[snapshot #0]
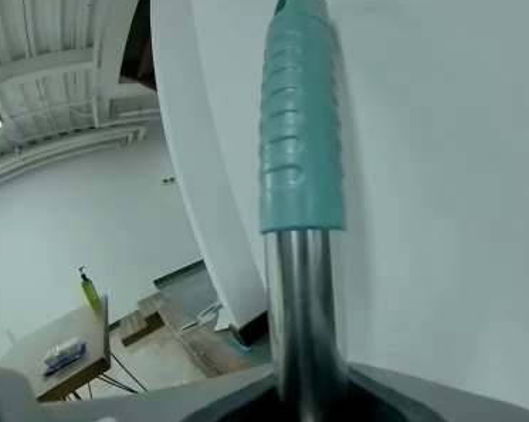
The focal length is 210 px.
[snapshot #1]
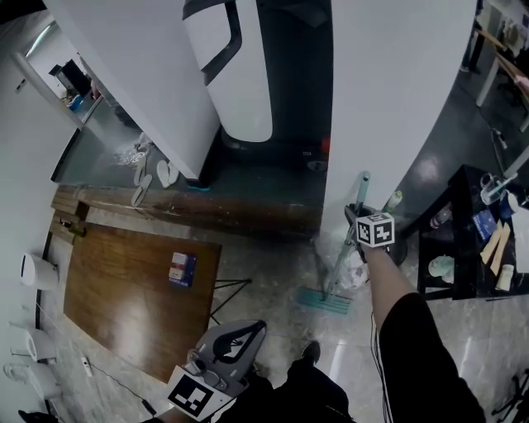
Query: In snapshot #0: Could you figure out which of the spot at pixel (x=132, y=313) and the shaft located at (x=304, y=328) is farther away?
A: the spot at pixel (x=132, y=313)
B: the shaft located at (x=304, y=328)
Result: A
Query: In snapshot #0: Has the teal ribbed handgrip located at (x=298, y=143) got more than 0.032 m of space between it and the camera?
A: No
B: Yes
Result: B
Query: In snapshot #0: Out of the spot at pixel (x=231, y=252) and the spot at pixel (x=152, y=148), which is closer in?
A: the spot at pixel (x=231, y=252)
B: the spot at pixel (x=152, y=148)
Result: A
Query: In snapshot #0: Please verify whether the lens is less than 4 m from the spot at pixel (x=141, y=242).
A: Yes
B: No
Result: A
